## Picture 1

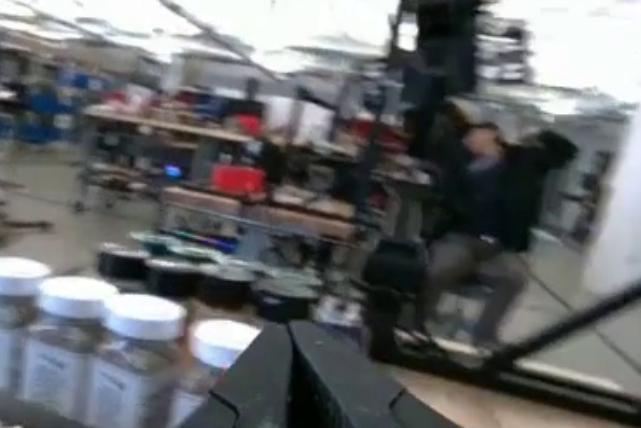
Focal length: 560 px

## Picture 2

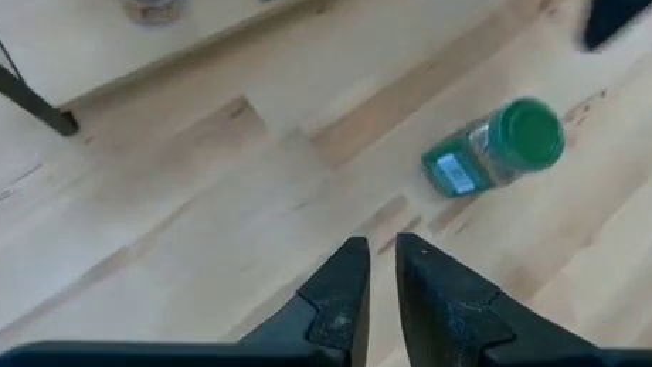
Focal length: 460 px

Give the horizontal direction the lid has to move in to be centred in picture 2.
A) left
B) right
A
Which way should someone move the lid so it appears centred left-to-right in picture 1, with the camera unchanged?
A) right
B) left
A
